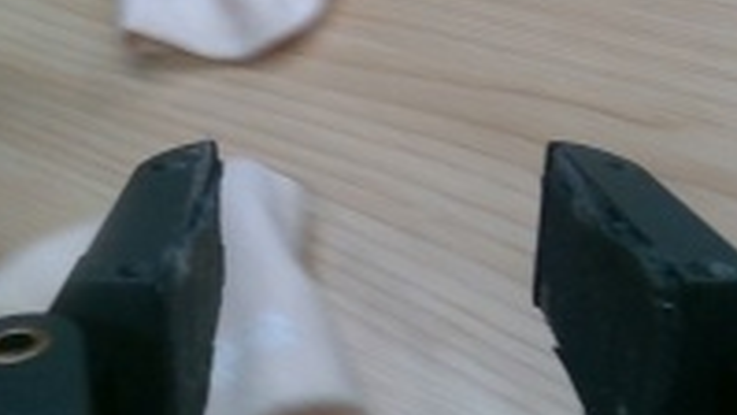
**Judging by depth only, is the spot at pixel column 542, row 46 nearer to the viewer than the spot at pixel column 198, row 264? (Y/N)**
N

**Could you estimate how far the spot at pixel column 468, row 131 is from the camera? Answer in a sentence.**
The distance between the lens and the spot at pixel column 468, row 131 is 212 millimeters.

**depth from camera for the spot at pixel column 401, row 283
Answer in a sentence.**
Looking through the camera, the spot at pixel column 401, row 283 is about 190 millimeters away.

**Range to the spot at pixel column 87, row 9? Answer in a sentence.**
Relative to the camera, the spot at pixel column 87, row 9 sits at a depth of 271 millimeters.

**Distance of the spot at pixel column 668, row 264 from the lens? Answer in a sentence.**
The depth of the spot at pixel column 668, row 264 is 74 millimeters.

